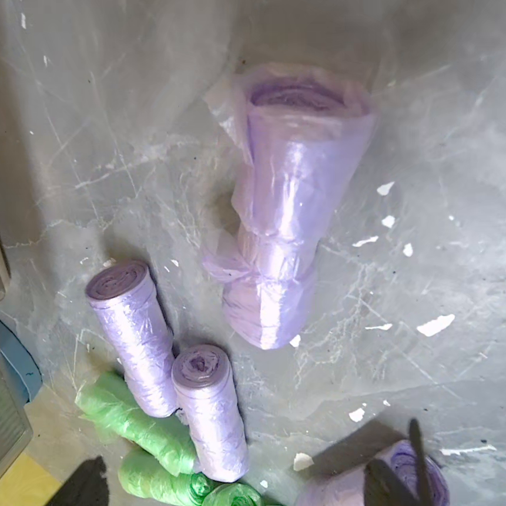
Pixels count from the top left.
Q1. Seen through the front of a slide of this image, which side holds the unwound green roll at (148, 482), right or left?
A1. left

Q2. Once the photo is flipped left to right, which side of the frame holds the lilac roll at (120, 291), right or left?
A2. right

Q3. To drag a selection box from the center of the lilac roll at (120, 291) to the center of the unwound green roll at (148, 482) in top-origin pixel coordinates, would the y displacement be positive or negative?
A3. positive

Q4. Which side edge, left or right, could the unwound green roll at (148, 482) reach with the shorter sideways trip?
A4. left

